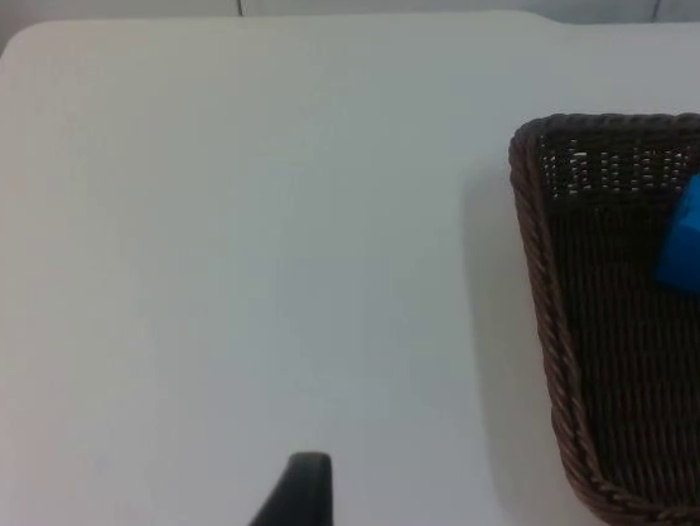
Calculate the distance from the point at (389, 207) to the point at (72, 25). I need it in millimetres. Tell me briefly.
Measured point to point, the point at (389, 207) and the point at (72, 25) are 382 millimetres apart.

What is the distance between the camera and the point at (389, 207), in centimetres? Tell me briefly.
The z-distance from the camera to the point at (389, 207) is 56.9 centimetres.

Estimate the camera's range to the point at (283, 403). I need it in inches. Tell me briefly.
The range from the camera to the point at (283, 403) is 18.0 inches.

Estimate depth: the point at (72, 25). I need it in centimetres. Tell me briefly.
The point at (72, 25) sits 74.2 centimetres from the camera.

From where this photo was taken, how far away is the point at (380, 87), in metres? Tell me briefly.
The estimated depth of the point at (380, 87) from the camera is 0.670 metres.

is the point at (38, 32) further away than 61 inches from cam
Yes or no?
No.

